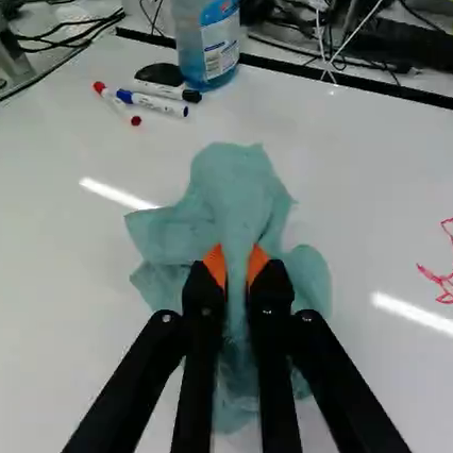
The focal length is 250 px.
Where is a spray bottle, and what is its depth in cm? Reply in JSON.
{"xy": [206, 30], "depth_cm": 34.9}
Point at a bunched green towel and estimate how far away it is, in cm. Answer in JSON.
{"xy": [240, 195], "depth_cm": 18.5}
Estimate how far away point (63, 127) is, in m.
0.37
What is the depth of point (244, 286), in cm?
13.2
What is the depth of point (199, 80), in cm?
40.5
